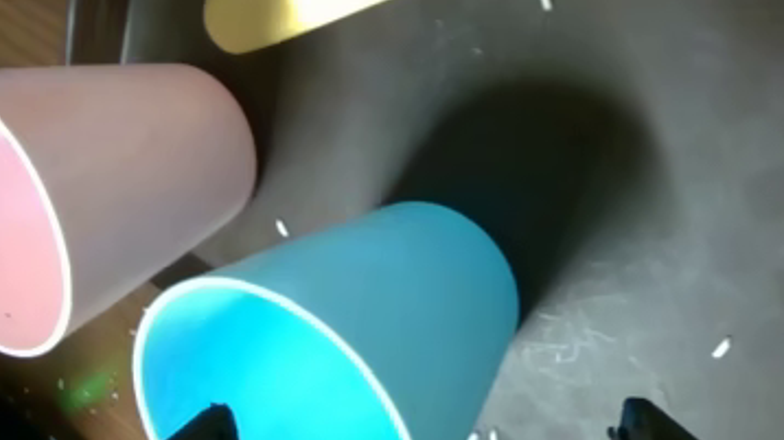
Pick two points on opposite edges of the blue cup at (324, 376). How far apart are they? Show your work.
Actual span ≈ 7.4 cm
Edge pixels: (155, 303), (467, 438)
Apparent span = √((467 - 155)² + (438 - 303)²) = 340 px
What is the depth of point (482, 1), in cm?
18.6
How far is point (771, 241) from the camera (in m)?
0.171
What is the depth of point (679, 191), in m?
0.178
